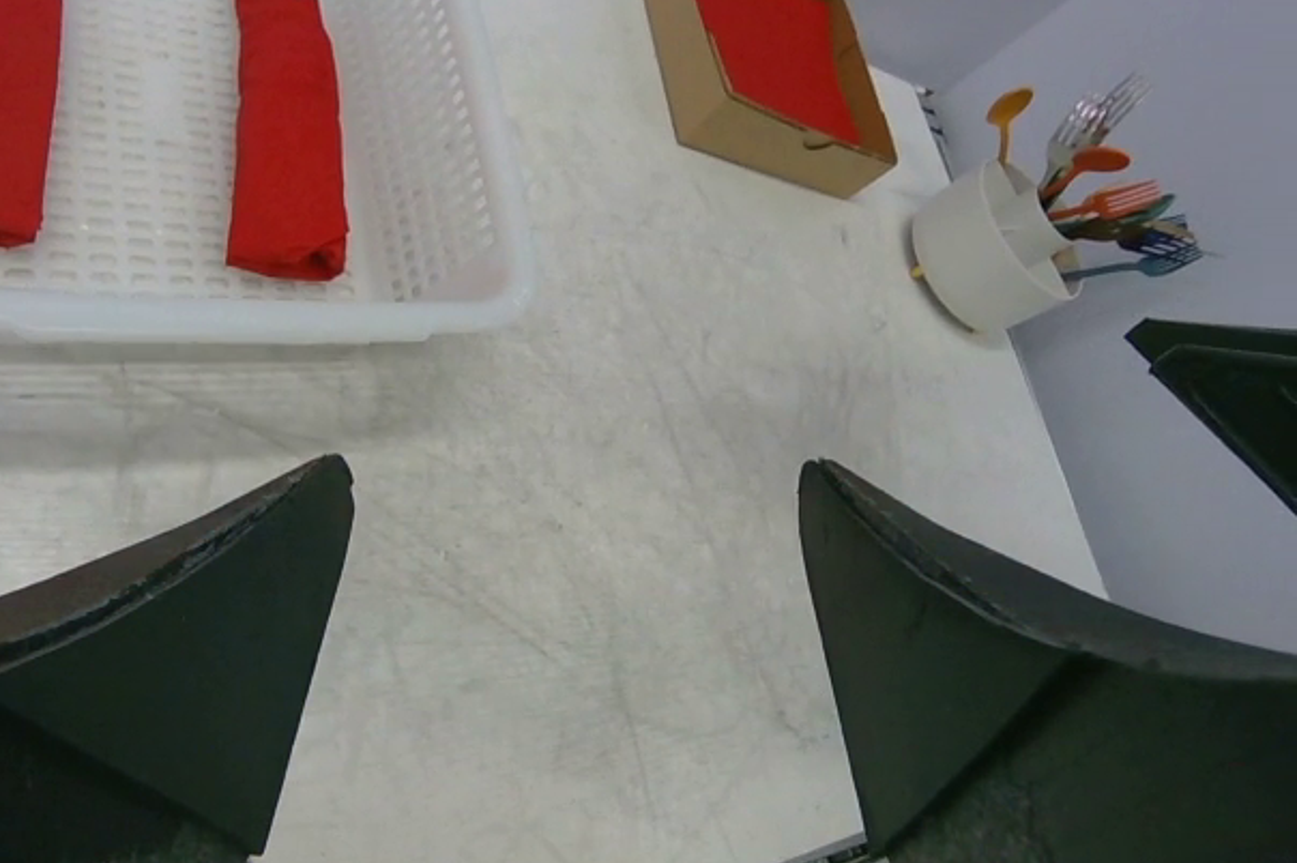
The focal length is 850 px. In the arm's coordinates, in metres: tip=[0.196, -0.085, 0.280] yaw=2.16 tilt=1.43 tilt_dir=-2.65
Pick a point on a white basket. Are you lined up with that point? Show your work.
White basket: pixel (125, 258)
Spot straight below the gripper: (226, 677)
Error right in the image: about -0.084 m
Error up in the image: about 0.174 m
Image right, in the arm's axes = (cos(yaw), sin(yaw)) = (cos(2.16), sin(2.16)) = (-0.556, 0.831)
Image up, in the arm's axes = (-sin(yaw), cos(yaw)) = (-0.831, -0.556)
Move = error right * image right + error up * image up = -0.084 * (-0.556, 0.831) + 0.174 * (-0.831, -0.556) = (-0.098, -0.167) m
Target = tip + move = (0.196, -0.085) + (-0.098, -0.167) = (0.098, -0.252) m
Distance to move = sqrt((-0.098)^2 + (-0.167)^2) = 0.194 m
Lined up (within 0.02 m)? 0.194 >= 0.02, so no
